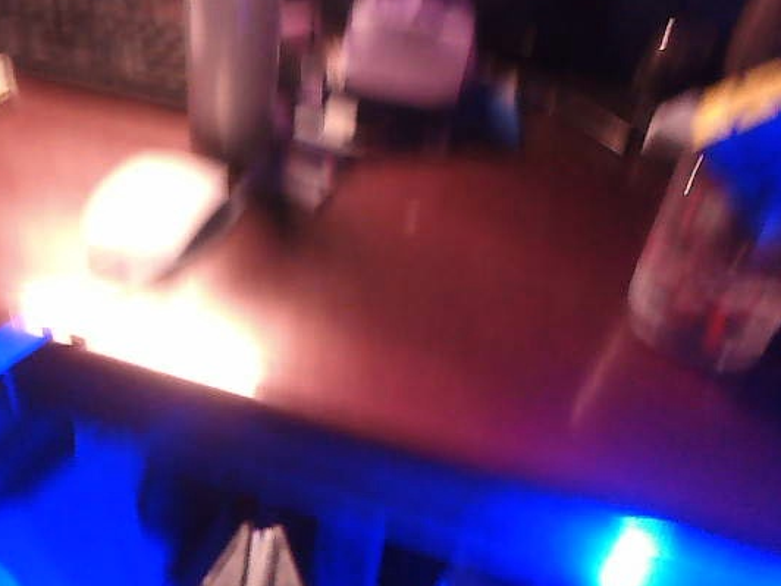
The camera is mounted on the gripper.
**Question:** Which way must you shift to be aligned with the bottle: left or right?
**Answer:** Left.

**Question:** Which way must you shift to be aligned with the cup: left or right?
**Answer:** Right.

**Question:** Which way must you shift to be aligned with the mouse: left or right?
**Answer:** Left.

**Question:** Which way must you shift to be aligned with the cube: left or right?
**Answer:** Right.

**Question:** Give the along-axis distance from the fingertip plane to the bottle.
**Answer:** About 39.7 cm.

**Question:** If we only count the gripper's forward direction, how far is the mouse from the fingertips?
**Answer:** About 29.5 cm.

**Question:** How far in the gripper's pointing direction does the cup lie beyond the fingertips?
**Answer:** About 21.4 cm.

